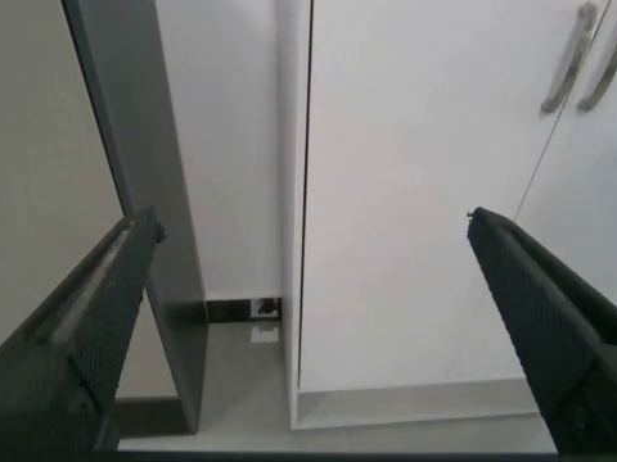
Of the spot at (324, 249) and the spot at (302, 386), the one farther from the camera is the spot at (302, 386).
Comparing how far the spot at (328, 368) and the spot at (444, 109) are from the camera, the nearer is the spot at (444, 109).
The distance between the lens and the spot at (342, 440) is 28.0 inches.
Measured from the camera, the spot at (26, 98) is 13.0 inches away.
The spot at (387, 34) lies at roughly 12.9 inches from the camera.
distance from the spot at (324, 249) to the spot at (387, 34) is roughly 8.9 inches
